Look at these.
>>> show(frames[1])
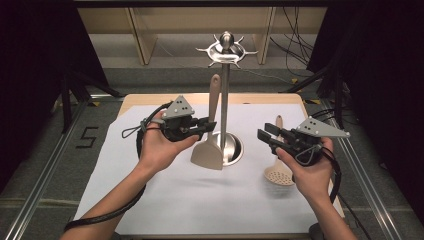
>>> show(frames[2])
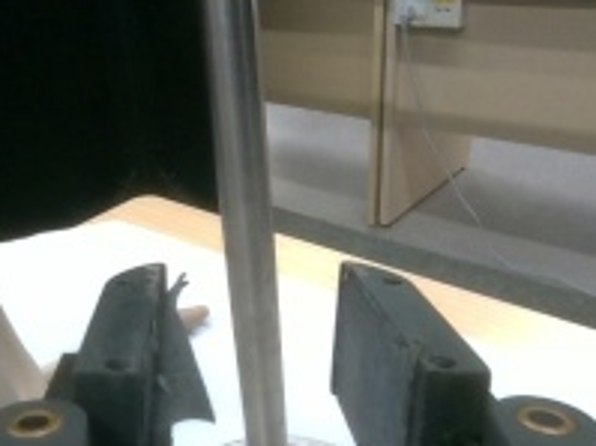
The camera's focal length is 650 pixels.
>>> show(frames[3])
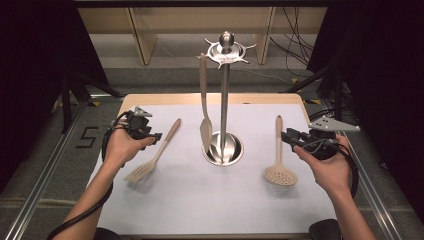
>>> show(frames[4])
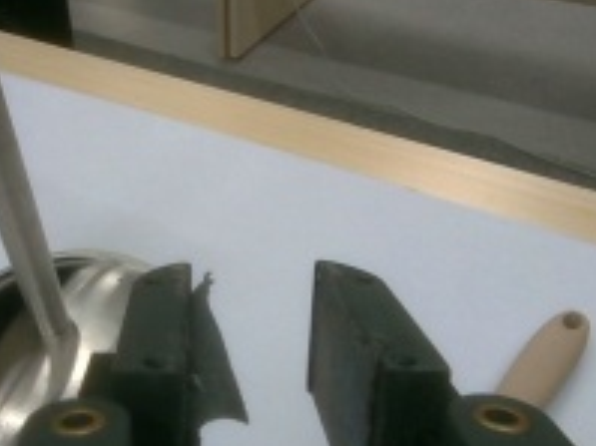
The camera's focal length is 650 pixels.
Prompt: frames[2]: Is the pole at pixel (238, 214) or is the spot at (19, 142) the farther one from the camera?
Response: spot at (19, 142)

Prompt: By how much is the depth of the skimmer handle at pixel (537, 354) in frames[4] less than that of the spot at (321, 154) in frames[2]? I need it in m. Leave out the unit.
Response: 2.160

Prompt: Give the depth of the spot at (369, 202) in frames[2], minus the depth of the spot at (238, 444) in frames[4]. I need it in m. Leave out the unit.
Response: 1.687

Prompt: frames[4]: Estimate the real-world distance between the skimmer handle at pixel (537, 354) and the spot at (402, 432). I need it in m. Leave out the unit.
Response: 0.281

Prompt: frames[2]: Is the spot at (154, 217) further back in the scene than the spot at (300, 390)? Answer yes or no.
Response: yes

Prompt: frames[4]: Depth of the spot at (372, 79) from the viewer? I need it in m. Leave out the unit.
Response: 1.894

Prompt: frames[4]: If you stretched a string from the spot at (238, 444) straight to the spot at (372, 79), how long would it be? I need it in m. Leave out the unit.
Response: 1.686

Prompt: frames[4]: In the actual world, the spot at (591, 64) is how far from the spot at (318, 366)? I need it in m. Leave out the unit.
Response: 2.119

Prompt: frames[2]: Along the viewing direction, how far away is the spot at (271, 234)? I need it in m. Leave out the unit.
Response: 0.244

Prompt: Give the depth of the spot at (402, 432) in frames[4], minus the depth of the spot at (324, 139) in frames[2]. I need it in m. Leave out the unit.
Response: -2.547

